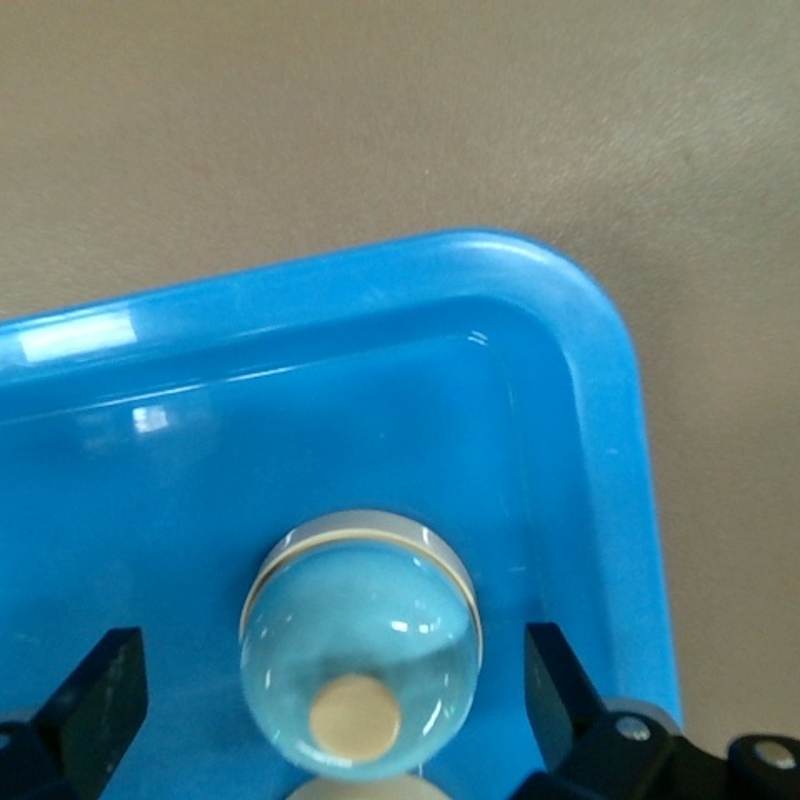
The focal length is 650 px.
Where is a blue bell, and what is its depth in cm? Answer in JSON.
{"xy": [359, 622], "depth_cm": 14.6}
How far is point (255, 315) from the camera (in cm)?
13.5
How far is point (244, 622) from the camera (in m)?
0.171
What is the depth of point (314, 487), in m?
0.174
